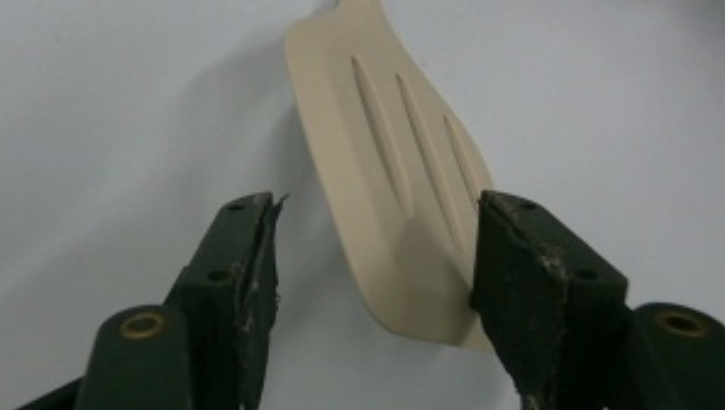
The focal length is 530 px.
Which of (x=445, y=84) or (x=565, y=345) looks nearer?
(x=565, y=345)

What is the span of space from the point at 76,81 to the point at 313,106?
0.272 ft

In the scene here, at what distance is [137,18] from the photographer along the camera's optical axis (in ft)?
0.491

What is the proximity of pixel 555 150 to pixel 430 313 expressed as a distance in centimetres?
10.8

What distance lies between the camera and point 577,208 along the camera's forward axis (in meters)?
0.178

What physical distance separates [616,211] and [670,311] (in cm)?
12.1

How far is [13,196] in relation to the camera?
122 mm

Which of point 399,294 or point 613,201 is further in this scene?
point 613,201

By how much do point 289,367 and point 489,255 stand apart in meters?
0.061

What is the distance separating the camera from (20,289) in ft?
0.380

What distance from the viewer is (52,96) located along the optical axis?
0.438 ft

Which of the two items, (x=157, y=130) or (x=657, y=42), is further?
(x=657, y=42)

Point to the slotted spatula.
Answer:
(391, 169)

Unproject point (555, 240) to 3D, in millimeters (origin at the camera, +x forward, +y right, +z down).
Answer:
(83, 30, 5)

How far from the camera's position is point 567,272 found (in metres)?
0.074

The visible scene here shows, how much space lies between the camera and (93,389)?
0.055m

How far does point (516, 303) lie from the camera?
85mm

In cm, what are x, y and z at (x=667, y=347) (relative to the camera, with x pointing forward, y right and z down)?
(6.5, 3.6, 1.7)
